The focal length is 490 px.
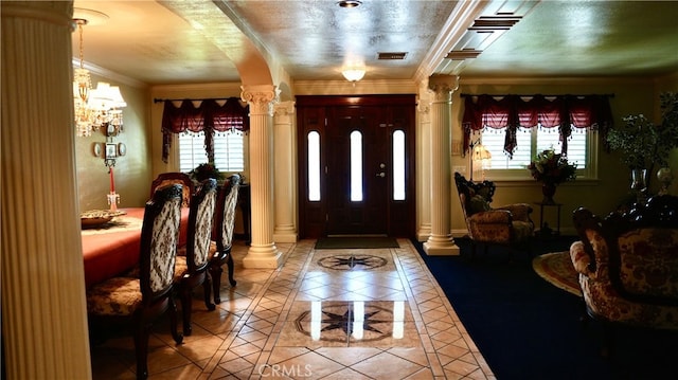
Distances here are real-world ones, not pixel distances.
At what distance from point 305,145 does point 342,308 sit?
12.7ft

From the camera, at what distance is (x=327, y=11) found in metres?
3.74

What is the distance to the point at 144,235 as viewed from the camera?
9.04ft

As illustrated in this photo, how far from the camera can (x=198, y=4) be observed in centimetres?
327

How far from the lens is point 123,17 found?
4012mm

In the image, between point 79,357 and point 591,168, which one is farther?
point 591,168

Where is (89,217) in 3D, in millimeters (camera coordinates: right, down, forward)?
(-1920, 212, 3805)

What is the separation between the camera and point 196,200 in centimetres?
356

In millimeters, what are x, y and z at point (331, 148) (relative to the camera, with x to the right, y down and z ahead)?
(-122, -632, 7566)

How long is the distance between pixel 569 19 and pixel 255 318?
11.9 ft

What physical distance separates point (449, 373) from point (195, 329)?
1.86m

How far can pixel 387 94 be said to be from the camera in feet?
24.3

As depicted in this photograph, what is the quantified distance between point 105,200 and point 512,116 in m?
5.83

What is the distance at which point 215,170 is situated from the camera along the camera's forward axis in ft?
24.3

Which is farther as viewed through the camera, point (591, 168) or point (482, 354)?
point (591, 168)

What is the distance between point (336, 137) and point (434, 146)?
5.98 feet

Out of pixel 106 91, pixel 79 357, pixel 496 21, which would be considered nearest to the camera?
pixel 79 357

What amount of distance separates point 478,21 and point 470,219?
2796mm

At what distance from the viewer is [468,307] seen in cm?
405

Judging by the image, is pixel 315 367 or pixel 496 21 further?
pixel 496 21

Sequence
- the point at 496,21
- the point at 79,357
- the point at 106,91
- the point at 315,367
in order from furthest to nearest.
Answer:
the point at 106,91
the point at 496,21
the point at 315,367
the point at 79,357

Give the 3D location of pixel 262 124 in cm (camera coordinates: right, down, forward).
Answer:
(-86, -73, 553)

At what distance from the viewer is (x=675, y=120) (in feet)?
19.2
